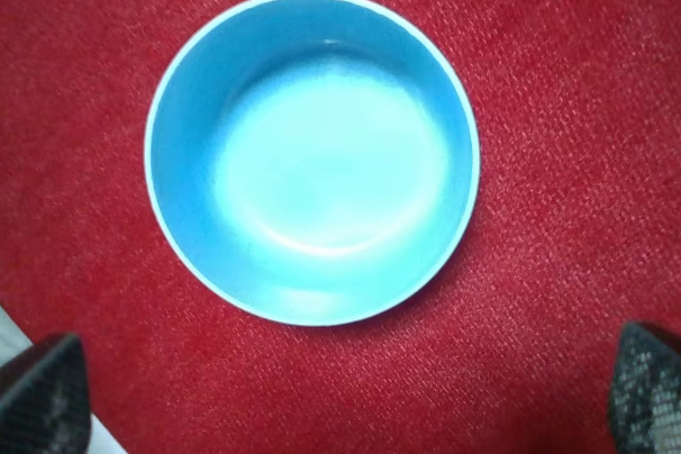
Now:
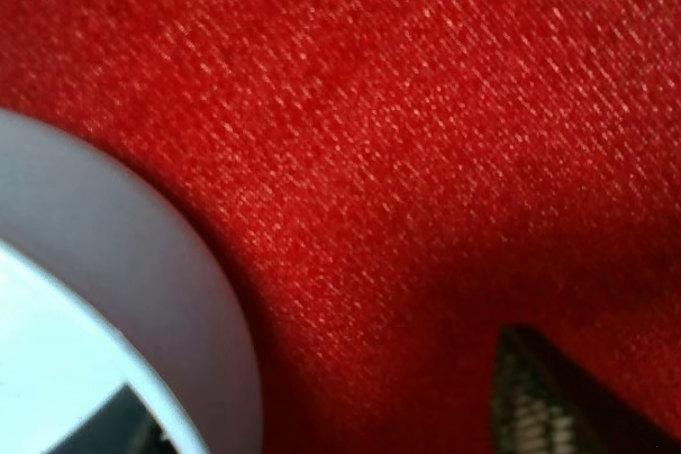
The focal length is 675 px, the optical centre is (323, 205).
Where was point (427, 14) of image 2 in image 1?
[547, 4]
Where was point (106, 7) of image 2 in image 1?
out of view
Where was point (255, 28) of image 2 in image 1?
[471, 5]
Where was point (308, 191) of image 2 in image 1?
[484, 82]
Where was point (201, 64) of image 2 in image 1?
[444, 19]
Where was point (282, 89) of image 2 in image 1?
[478, 32]
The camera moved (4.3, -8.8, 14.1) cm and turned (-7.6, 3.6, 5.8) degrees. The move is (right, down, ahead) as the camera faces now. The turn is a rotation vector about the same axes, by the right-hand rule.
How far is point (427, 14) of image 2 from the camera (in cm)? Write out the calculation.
In image 1: (547, 4)
Lens distortion: small
With the camera's turn undone = (547, 4) rotated by (7.6, -3.6, -5.8) degrees = (485, -114)
Parallax in y = -114 - 14 = -128 px
Pixels from centre = -114 - 205 = -319 px
Depth = (focal length × move down - pixels from centre × move ahead) / parallax = (675 × (-8.8) - (-319) × 14.1) / (-128) = (-5940 - (-4497.9)) / (-128) = -1442.1 / (-128) = 11.3 cm
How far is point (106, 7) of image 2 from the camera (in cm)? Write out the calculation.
In image 1: out of view, so can't triangulate
Depth by eye ≈ 11.4 cm
